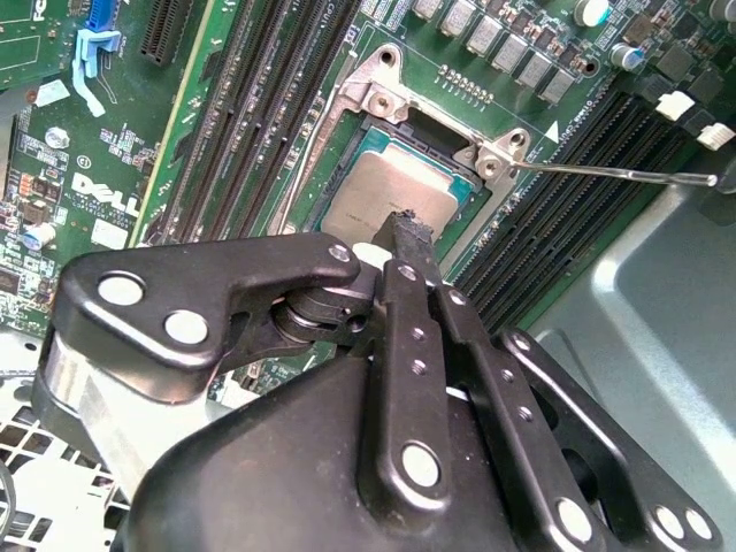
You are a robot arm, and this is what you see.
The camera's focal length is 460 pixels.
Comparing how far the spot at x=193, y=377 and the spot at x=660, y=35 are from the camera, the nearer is the spot at x=193, y=377.
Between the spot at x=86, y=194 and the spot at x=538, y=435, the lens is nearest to the spot at x=538, y=435.
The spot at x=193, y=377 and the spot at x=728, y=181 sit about 18.2 centimetres from each other.
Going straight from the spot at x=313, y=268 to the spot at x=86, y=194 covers 12.9 centimetres.
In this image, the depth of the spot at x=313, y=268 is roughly 10.2 centimetres.
